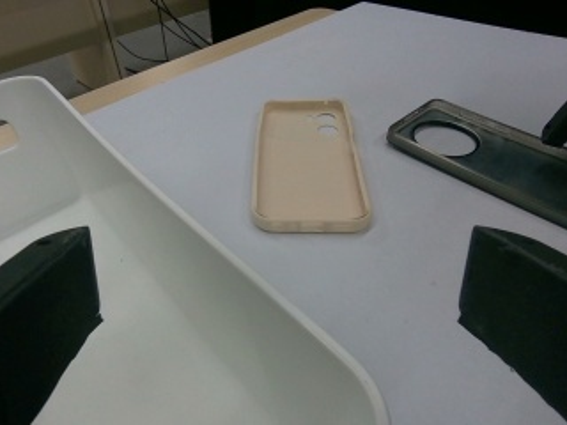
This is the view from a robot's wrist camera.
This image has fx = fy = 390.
Give me the range from the camera to the point at <243, 158>.
=> 326 mm
Compared with the point at <429, 394>, is the point at <202, 25> closer to the camera? (yes/no)
=> no
distance camera the point at <178, 271>
=> 175 mm
From where this photo was taken, how far away is the point at <6, 29>?
=> 1257 mm
In this picture, how far from the camera is the point at <465, 372>?
=> 195 mm
What distance separates the point at <217, 266> from the camera?
=> 134 mm
